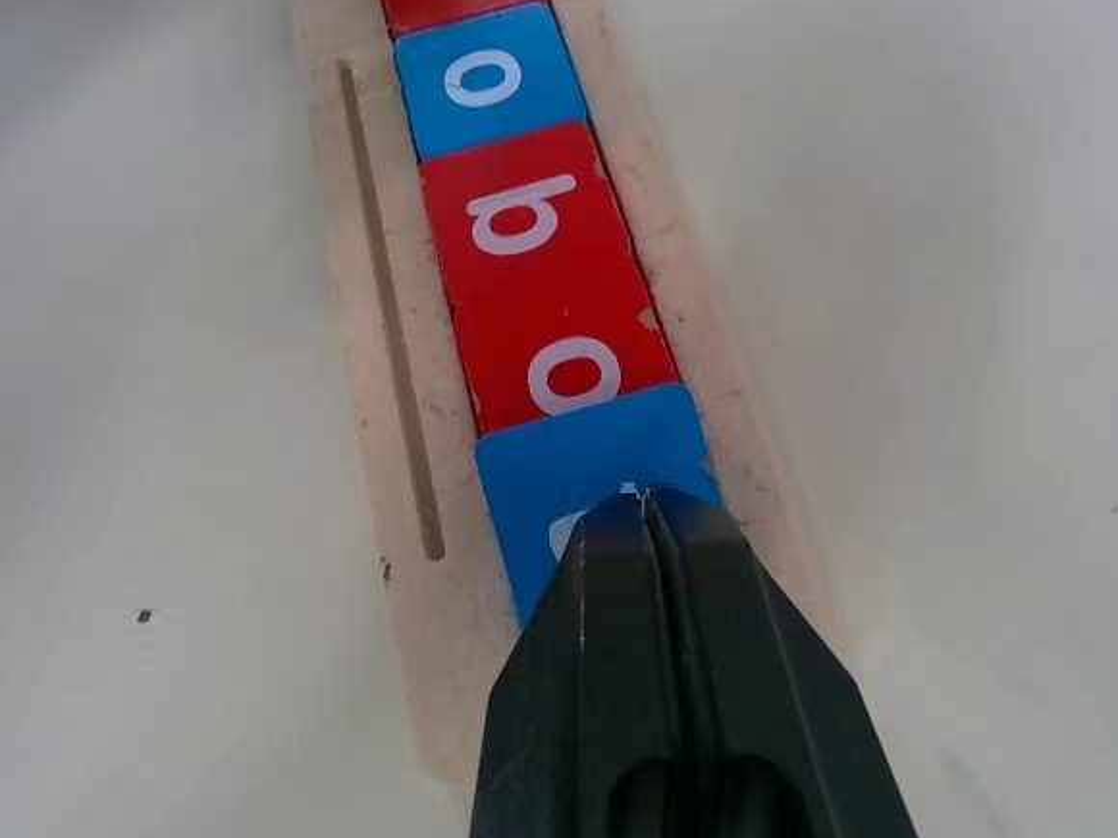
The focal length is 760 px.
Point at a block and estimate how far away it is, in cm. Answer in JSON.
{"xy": [490, 78], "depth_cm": 14.5}
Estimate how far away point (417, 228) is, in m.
0.13
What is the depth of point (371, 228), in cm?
13.6
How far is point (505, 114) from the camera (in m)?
0.14
